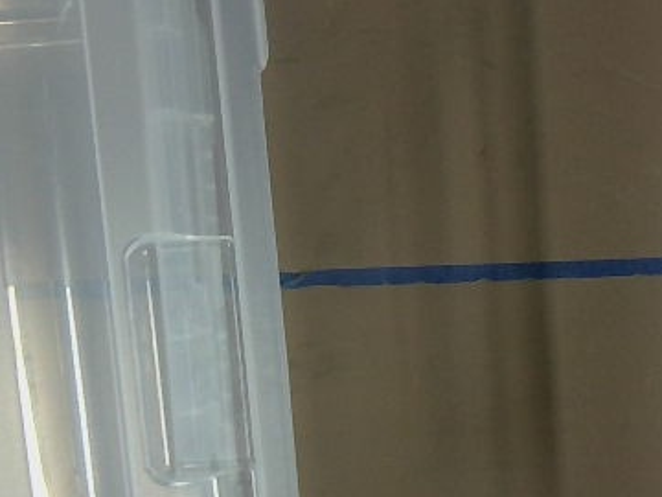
**Question:** For this image, determine the depth of the spot at pixel (409, 488). (Unit: cm)
**Answer:** 48.1 centimeters

**Question:** The spot at pixel (547, 446) to the spot at pixel (460, 308), how far? (Unit: cm)
**Answer:** 9.4 centimeters

**Question:** Let me know the depth of the spot at pixel (357, 238). (Unit: cm)
**Answer:** 47.4 centimeters

